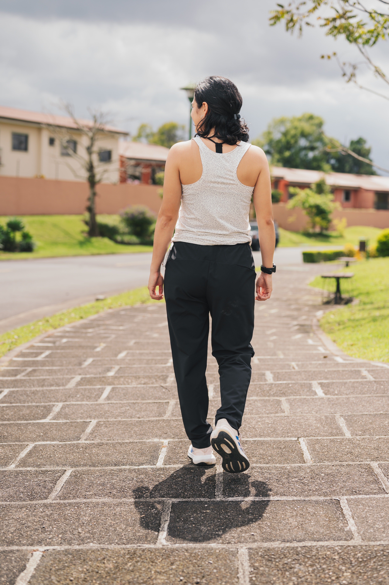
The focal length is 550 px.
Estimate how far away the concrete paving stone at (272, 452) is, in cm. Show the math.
Endpoints: (245, 452), (301, 452)
Real size ≈ 29.9 cm
Size in pixels = 301 - 245 = 56 px
Depth = focal length × real size / size in pixels = 550 × 29.9 / 56 = 293.7 cm
